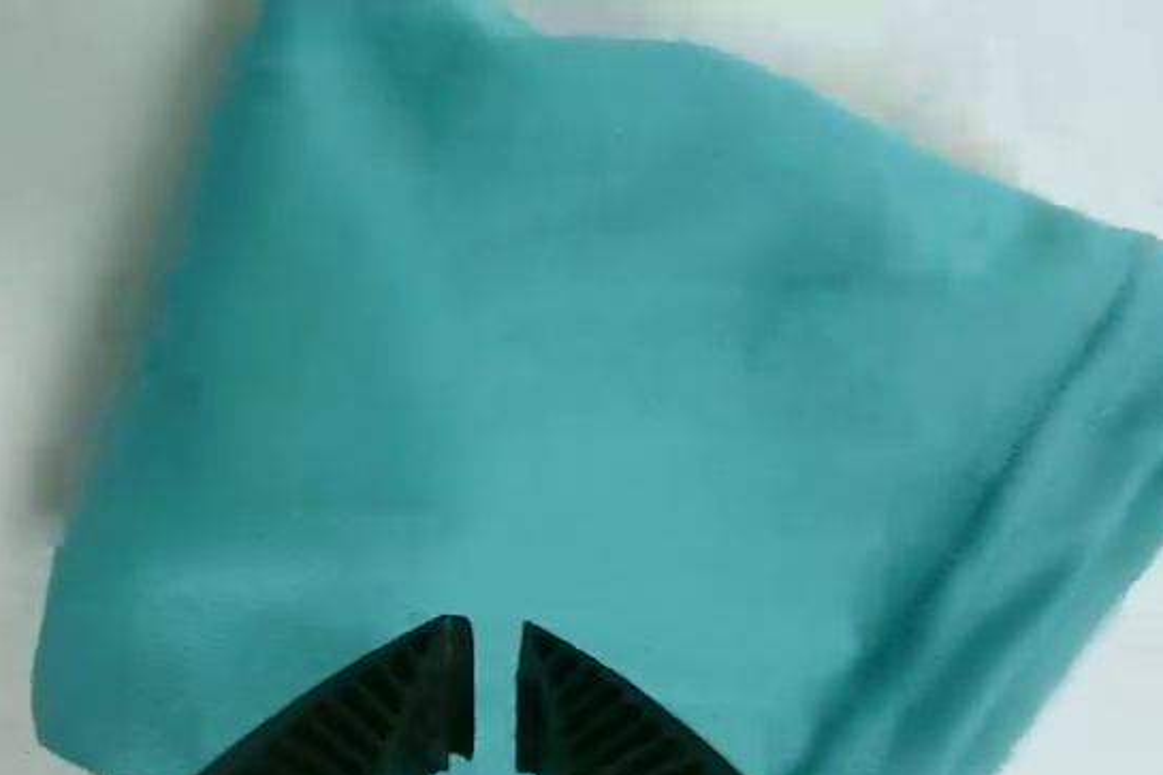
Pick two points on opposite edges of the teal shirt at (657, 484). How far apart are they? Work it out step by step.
Actual size ≈ 20.8 cm
Opposite edges: (145, 343), (1106, 609)
Size in pixels = sqrt((1106 - 145)^2 + (609 - 343)^2) = 997 px
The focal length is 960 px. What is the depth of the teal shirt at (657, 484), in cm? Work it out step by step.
Depth = focal length * actual size / size in pixels = 960 * 20.8 / 997 = 20.0 cm
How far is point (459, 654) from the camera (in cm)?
12.5
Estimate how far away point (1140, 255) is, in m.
0.192
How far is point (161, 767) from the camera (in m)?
0.175
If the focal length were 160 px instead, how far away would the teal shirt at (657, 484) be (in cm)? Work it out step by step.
Depth = focal length * actual size / size in pixels = 160 * 20.8 / 997 = 3.3 cm
